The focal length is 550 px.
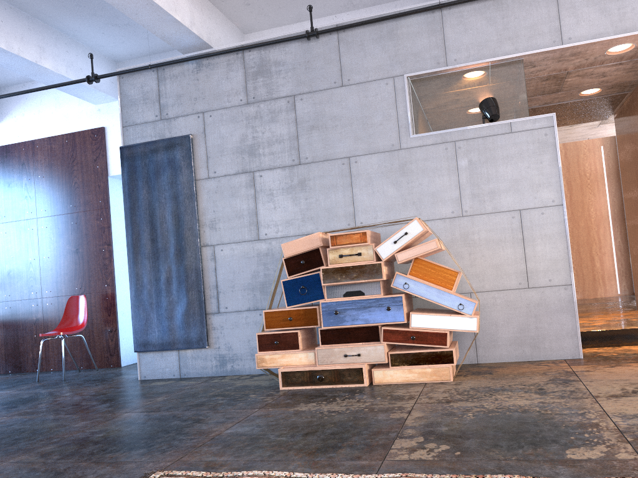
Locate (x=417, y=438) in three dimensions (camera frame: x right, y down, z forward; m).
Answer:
(0.39, 0.98, 2.88)

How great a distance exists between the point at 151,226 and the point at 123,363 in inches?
92.1

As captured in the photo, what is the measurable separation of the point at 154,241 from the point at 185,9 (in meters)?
2.34

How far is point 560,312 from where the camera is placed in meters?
4.78

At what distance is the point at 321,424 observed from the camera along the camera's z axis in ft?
11.0

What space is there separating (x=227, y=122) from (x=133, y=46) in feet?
7.24

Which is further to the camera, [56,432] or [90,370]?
[90,370]

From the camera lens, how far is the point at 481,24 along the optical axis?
5.01 metres

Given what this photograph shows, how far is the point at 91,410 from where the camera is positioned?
4432 millimetres

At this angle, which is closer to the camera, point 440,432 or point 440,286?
point 440,432

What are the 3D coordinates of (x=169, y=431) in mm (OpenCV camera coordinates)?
(-1097, 1149, 3507)

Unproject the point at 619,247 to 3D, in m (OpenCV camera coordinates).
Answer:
(4.60, -0.06, 9.16)

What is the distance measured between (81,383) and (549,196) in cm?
515

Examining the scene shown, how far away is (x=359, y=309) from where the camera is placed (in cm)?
448

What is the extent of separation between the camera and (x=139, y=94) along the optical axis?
5934 mm

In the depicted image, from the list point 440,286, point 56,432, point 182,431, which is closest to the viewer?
point 182,431

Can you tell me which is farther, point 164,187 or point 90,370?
point 90,370

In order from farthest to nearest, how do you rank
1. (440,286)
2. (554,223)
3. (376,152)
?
(376,152), (554,223), (440,286)

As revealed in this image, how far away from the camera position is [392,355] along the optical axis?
14.4 feet

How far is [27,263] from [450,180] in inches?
231

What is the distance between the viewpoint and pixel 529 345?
4.84 m

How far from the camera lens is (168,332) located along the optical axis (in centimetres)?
572

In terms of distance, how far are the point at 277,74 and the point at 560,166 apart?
2842mm
